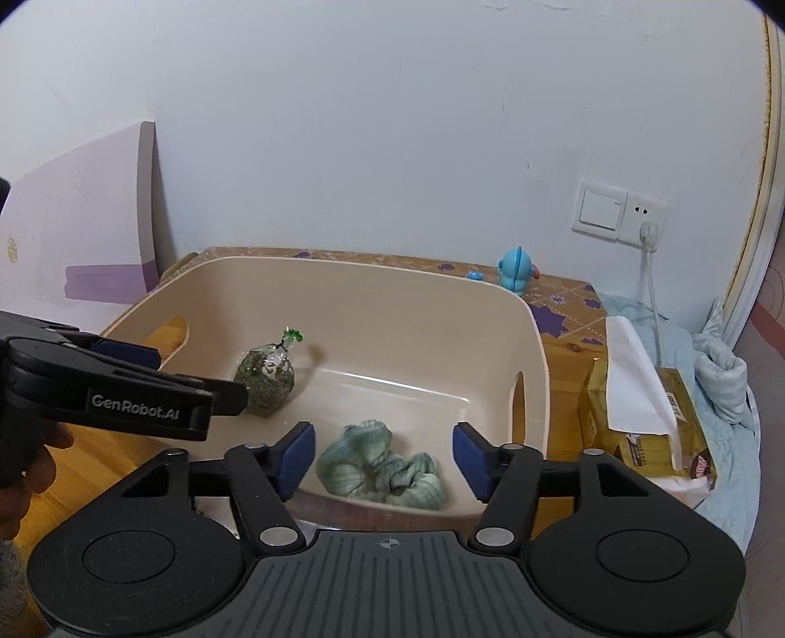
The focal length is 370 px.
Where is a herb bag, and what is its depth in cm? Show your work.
Position in the image: (265, 376)
Edges: (258, 416), (270, 343)
Size in the image = √((270 - 258)² + (416 - 343)²) = 74 px
True size ≈ 6.7 cm
Depth = focal length × true size / size in the image = 370 × 6.7 / 74 = 33.5 cm
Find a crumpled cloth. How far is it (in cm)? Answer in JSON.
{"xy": [380, 474], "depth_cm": 24.1}
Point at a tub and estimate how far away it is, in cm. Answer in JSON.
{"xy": [373, 267], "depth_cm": 29.9}
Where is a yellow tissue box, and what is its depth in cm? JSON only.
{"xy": [652, 451], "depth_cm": 20.4}
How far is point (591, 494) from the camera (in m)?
0.07
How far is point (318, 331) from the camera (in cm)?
34.6
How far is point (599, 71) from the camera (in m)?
0.37
